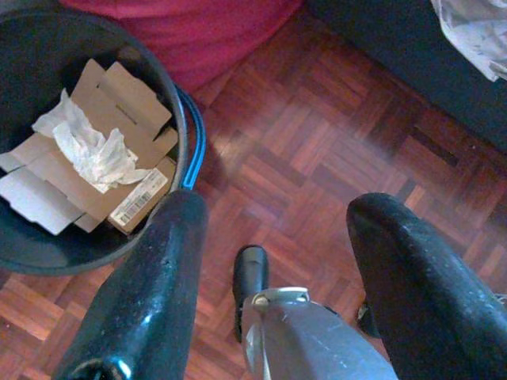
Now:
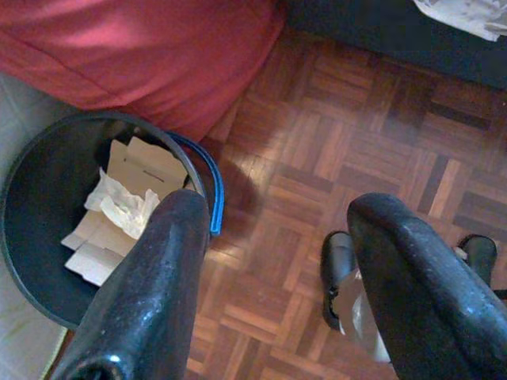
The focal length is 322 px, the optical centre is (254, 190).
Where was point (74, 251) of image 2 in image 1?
[6, 173]
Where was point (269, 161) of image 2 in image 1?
[249, 139]
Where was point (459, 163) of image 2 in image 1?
[423, 191]
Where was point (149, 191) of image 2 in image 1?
[115, 130]
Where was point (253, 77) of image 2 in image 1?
[256, 48]
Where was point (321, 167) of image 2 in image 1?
[298, 159]
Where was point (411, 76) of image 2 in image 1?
[404, 97]
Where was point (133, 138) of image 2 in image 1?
[115, 63]
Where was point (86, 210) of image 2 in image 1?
[33, 132]
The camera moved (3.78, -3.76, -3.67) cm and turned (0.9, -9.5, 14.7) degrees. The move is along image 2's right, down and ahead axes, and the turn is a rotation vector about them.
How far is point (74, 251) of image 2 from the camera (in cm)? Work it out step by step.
Same point in image 1: (6, 173)
Lens distortion: small
Corrected for the turn = (6, 173) rotated by (-0.9, 9.5, -14.7) degrees = (85, 230)
Parallax in y = 230 - 251 = -21 px
Pixels from centre = 230 - 190 = 40 px
Depth = (focal length * move down - pixels from centre * move ahead) / parallax = (322 * (-3.76) - 40 * (-3.67)) / (-21) = (-1210.72 - (-146.8)) / (-21) = -1063.92 / (-21) = 50.7 cm
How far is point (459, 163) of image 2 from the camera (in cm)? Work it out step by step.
Same point in image 1: (423, 191)
Lens distortion: small
Corrected for the turn = (423, 191) rotated by (-0.9, 9.5, -14.7) degrees = (492, 141)
Parallax in x = 492 - 459 = 33 px
Pixels from centre = 492 - 254 = 238 px
Depth = (focal length * move right - pixels from centre * move ahead) / parallax = (322 * 3.78 - 238 * (-3.67)) / 33 = (1217.16 - (-873.46)) / 33 = 2090.62 / 33 = 63.4 cm
